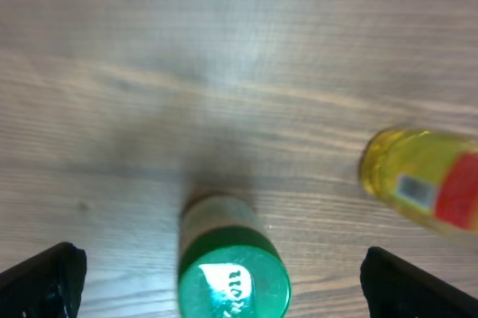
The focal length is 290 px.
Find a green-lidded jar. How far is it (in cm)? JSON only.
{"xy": [232, 274], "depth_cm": 15.3}
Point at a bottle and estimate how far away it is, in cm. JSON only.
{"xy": [430, 172], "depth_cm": 18.7}
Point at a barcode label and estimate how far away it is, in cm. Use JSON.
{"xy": [414, 190], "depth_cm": 19.4}
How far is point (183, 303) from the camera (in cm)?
15.4
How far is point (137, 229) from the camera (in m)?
0.238
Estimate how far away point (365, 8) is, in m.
0.222
